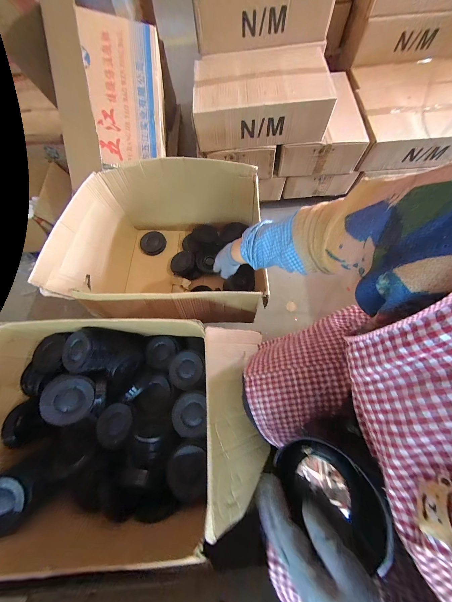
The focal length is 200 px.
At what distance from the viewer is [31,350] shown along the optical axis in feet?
2.117

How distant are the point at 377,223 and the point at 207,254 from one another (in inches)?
30.47

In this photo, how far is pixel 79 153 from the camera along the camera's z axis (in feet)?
2.468

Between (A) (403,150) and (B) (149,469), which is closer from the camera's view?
(B) (149,469)

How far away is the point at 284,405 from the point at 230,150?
1.233m

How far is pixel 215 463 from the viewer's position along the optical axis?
42.3cm

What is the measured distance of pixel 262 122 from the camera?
95.0 centimetres

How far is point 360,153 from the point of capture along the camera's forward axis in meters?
1.111

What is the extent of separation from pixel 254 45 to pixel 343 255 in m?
1.495

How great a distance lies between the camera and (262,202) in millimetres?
1410

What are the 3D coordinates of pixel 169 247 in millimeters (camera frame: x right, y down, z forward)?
(-280, -262, 979)

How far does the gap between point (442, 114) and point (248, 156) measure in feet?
3.994

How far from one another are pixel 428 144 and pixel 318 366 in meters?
1.548

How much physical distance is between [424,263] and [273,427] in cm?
31.6

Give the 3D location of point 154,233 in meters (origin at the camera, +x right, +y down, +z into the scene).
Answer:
(-0.350, -0.331, 0.972)

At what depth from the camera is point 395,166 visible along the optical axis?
1.209 meters

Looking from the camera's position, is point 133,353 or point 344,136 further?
point 344,136

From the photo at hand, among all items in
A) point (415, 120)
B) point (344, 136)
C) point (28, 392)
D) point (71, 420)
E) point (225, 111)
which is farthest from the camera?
point (415, 120)

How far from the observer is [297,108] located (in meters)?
0.931

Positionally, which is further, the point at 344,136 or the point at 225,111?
the point at 344,136

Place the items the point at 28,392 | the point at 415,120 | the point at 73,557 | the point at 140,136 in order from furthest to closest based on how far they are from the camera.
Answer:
the point at 415,120 → the point at 140,136 → the point at 28,392 → the point at 73,557

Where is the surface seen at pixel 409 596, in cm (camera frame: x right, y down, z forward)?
(21.6, 34.9, 23.4)

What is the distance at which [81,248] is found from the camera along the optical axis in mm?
733
